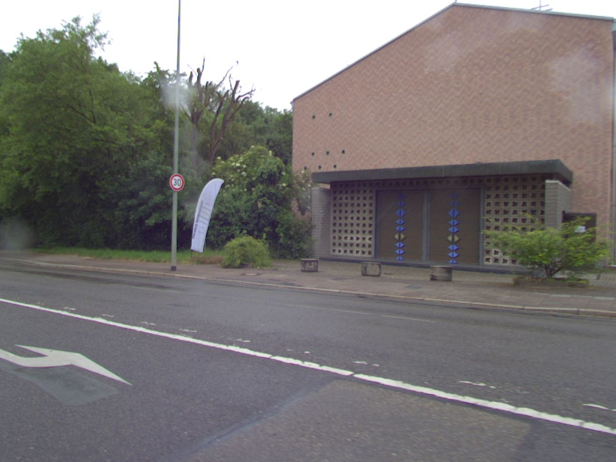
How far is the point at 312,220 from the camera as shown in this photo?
2612 cm

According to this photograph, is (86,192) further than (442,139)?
Yes

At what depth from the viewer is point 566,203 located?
19379 mm

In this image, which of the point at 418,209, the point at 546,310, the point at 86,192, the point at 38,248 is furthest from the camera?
the point at 38,248

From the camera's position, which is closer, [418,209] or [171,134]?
[418,209]

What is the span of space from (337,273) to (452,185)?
263 inches

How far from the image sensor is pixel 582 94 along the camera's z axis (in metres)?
21.6

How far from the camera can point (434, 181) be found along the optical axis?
21.0 meters

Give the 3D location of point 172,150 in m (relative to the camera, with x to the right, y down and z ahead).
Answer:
(-7.98, -4.59, 27.71)

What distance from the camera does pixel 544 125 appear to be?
22296 mm

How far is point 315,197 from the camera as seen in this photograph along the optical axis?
25937 millimetres

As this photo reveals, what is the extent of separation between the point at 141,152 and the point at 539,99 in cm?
1916

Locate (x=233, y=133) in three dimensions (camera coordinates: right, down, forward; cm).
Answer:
(-673, -852, 4328)

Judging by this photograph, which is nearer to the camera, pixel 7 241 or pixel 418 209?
pixel 418 209

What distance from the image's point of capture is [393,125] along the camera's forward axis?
25.7 metres

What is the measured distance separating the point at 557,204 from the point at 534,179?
6.02ft

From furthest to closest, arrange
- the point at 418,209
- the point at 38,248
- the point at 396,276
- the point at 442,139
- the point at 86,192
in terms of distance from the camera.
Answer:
1. the point at 38,248
2. the point at 86,192
3. the point at 442,139
4. the point at 418,209
5. the point at 396,276

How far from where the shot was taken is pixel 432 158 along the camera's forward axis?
81.1ft

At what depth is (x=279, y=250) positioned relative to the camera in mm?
23048

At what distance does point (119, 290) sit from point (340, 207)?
530 inches

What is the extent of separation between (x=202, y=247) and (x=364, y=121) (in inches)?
450

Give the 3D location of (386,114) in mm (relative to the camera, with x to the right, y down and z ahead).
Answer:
(3969, -5868, 25888)

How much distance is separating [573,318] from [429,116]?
1667cm
